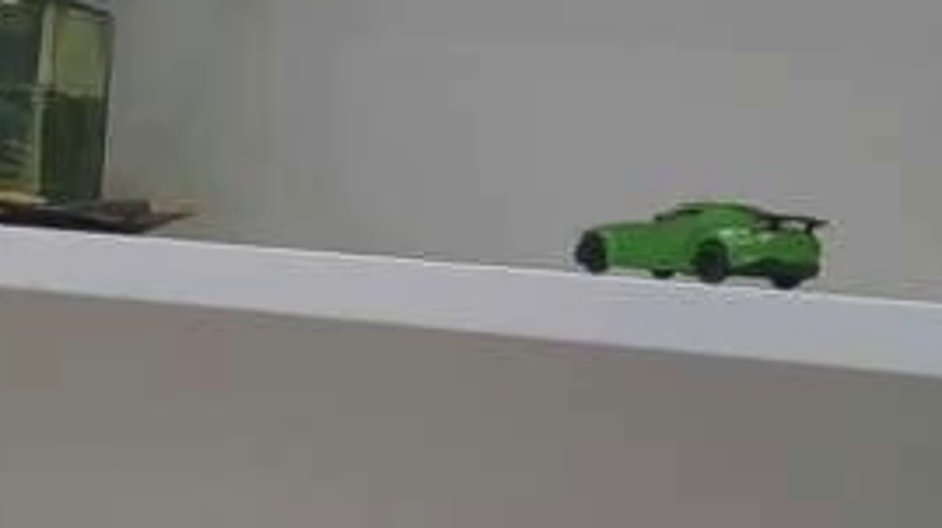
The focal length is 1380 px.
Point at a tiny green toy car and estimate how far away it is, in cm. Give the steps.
Pixel: (719, 243)
Edges: (585, 230), (822, 251)
Size in the image = √((822 − 585)² + (251 − 230)²) = 238 px
True size ≈ 7.6 cm
Depth = focal length × true size ÷ size in the image = 1380 × 7.6 ÷ 238 = 44.1 cm
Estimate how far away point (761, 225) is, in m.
0.401
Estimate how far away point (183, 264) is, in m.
0.389
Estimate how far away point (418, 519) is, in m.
0.622
